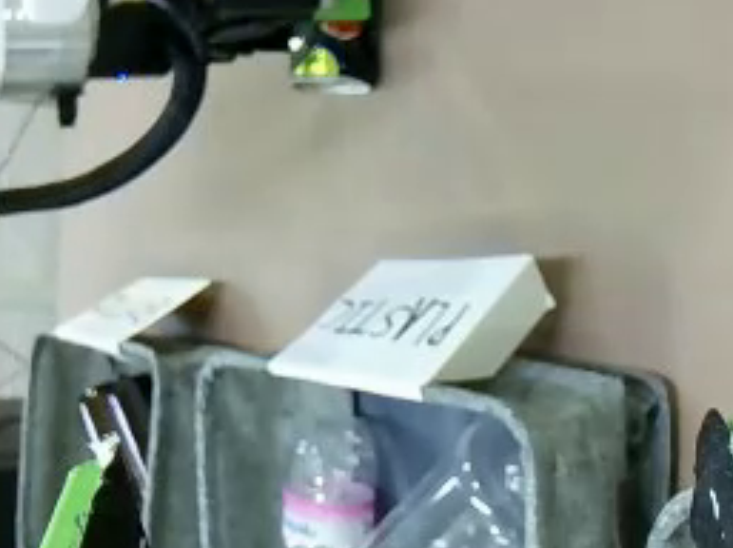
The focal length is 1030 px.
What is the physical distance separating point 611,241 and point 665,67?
91 millimetres

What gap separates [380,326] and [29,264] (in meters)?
2.79

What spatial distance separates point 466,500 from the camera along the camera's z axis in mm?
568

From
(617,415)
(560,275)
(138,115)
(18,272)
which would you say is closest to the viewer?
(617,415)

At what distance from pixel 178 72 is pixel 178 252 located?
30.1 centimetres

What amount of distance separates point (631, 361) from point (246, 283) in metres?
0.36

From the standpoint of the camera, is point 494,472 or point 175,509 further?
point 175,509

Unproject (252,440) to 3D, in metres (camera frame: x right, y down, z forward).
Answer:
(-0.073, 0.107, 0.659)

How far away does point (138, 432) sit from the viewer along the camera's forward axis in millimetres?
826

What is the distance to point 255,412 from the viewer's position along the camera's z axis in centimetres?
65.5

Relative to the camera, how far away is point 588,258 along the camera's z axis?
20.57 inches

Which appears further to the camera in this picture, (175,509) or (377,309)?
(175,509)

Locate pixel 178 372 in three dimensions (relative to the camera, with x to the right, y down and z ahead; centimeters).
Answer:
(-13.0, 6.9, 71.3)

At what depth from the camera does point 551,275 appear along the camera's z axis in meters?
0.54

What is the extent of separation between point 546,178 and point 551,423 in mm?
161

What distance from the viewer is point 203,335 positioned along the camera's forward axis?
826mm

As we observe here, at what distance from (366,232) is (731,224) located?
10.55 inches

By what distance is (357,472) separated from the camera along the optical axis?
0.63m

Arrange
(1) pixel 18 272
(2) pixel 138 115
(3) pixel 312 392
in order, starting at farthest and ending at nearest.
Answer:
(1) pixel 18 272, (2) pixel 138 115, (3) pixel 312 392

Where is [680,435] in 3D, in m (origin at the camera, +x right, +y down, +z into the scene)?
(0.148, 0.077, 0.475)

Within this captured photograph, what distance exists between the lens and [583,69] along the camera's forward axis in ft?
1.72

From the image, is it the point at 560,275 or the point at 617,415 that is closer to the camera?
the point at 617,415

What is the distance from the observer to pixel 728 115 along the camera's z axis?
457 millimetres
